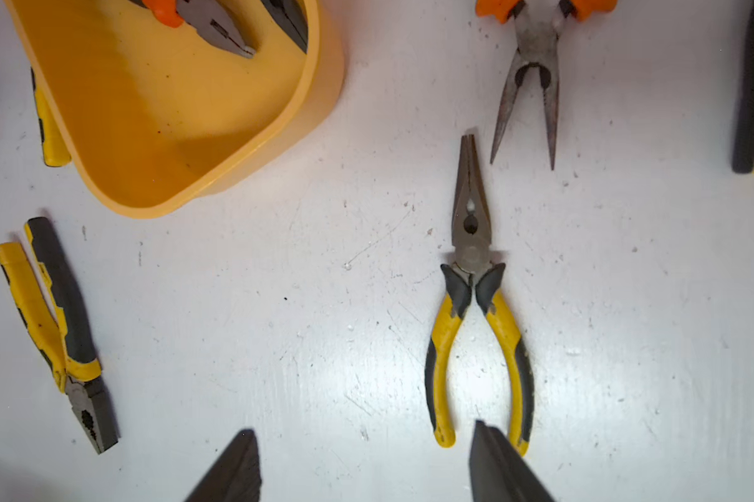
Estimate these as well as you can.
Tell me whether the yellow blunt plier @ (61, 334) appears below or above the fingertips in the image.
above
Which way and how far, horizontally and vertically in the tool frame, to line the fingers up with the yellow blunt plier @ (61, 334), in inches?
9.5 in left and 5.2 in down
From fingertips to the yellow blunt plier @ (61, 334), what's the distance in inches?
13.0 in
